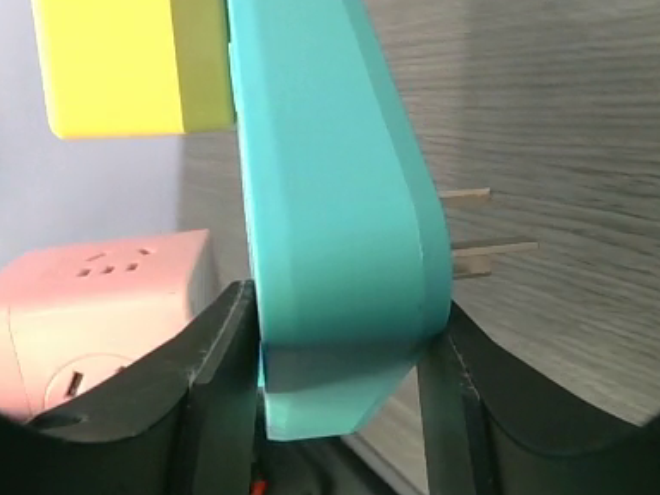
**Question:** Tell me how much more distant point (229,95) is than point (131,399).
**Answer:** 8.0 centimetres.

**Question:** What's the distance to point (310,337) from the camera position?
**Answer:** Roughly 11.2 centimetres.

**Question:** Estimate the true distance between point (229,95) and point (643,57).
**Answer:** Somewhere around 11.1 centimetres.

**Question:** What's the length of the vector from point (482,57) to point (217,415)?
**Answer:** ~18.4 centimetres

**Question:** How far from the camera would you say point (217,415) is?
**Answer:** Estimated at 9.2 centimetres.

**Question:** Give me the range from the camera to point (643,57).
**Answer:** About 17.6 centimetres.

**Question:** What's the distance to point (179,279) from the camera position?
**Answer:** The depth is 17.4 centimetres.

